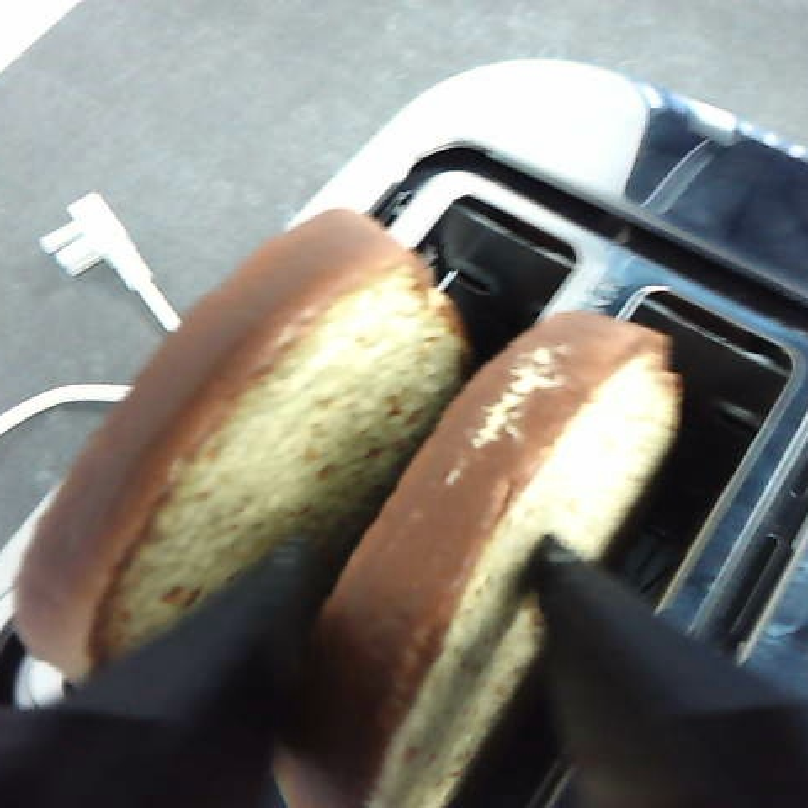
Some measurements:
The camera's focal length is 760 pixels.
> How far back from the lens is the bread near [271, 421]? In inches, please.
Around 5.4 inches.
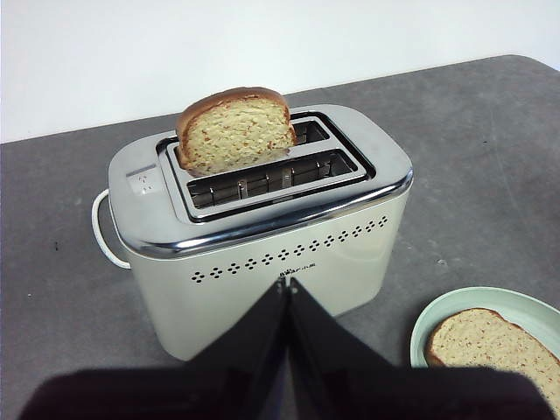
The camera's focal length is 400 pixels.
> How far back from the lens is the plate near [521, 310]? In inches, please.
Around 17.5 inches.
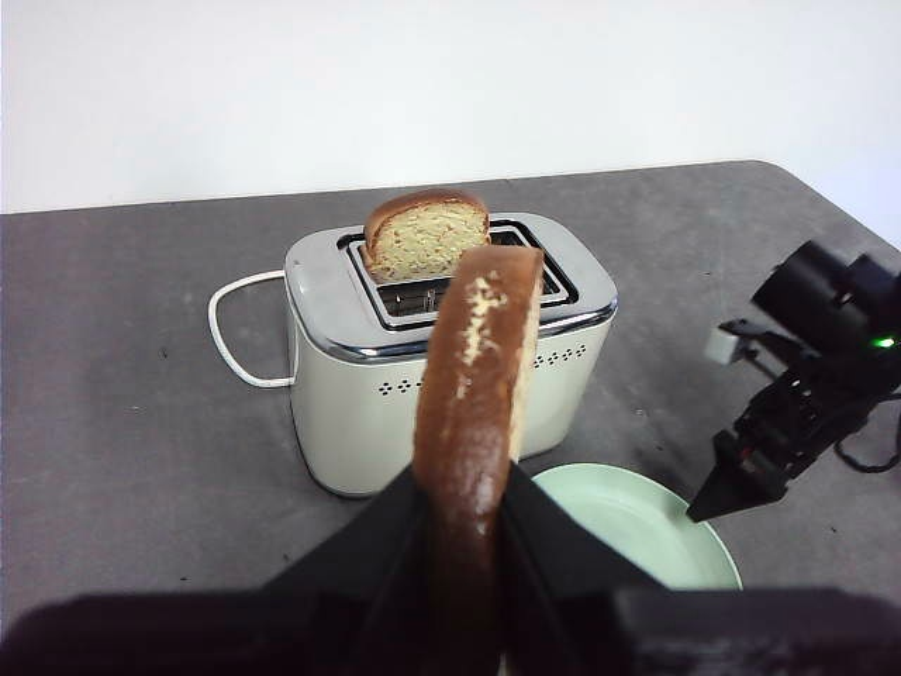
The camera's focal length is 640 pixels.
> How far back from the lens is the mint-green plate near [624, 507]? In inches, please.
Around 21.9 inches.
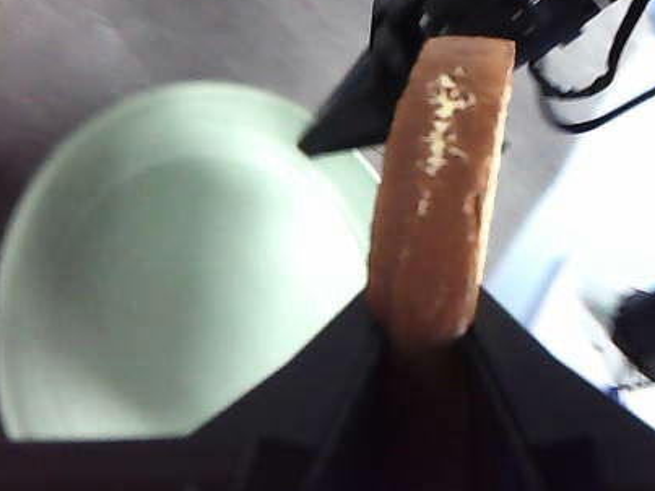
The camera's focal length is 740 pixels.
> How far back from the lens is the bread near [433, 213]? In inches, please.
Around 3.9 inches.
